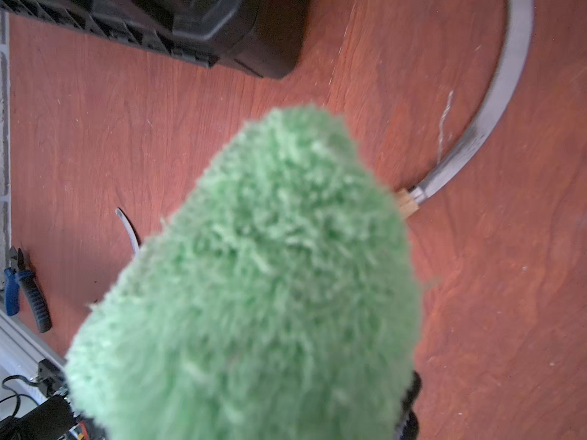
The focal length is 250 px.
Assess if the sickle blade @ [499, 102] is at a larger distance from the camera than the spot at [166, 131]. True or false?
False

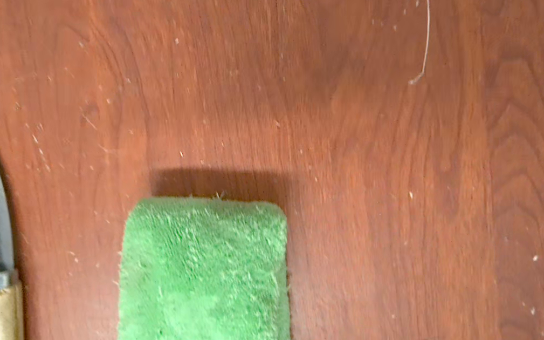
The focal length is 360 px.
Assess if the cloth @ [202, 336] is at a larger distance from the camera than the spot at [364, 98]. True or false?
False

